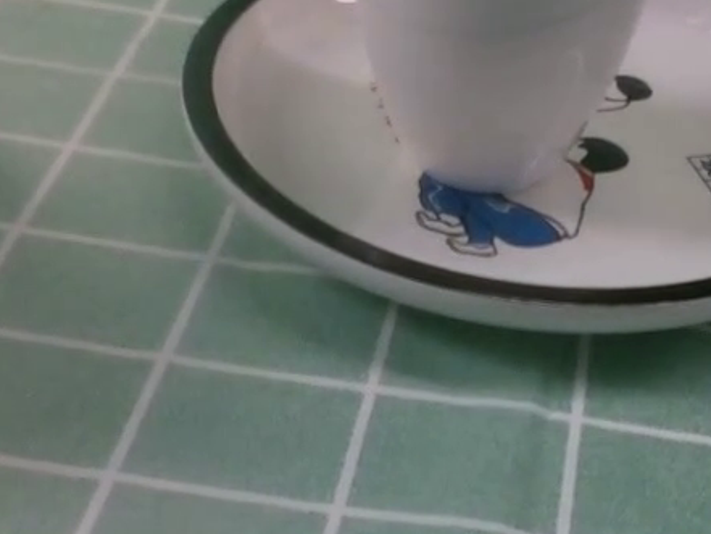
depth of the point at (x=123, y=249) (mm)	384
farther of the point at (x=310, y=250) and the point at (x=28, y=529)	point at (x=310, y=250)
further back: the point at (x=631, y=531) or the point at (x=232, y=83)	point at (x=232, y=83)
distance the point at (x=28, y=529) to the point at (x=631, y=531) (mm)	125
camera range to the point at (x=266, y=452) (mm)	326
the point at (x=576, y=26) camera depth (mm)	354
